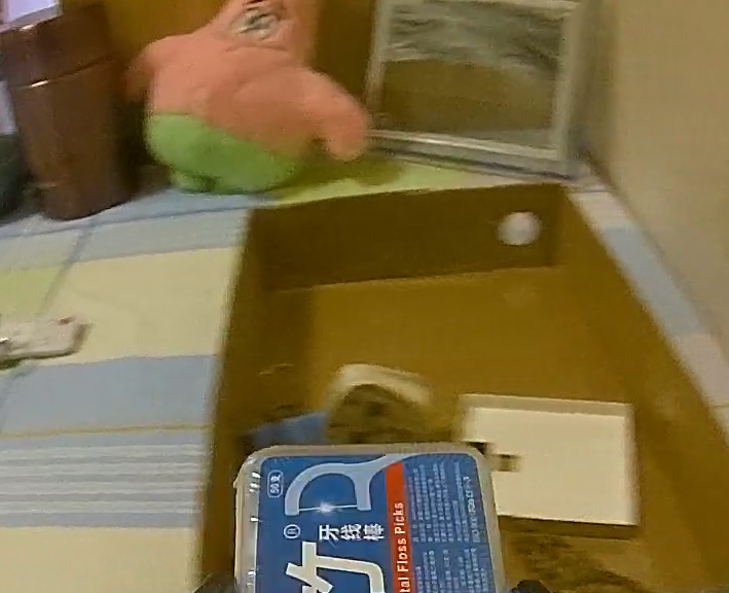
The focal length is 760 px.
1. quick q: the spot at (41, 486) farther from cam than the spot at (671, 548)?
Yes.
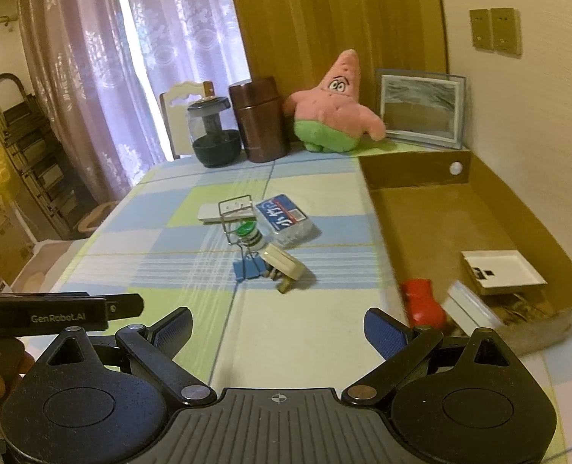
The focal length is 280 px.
2. quick q: the spot at (471, 57) farther from cam than the spot at (490, 228)?
Yes.
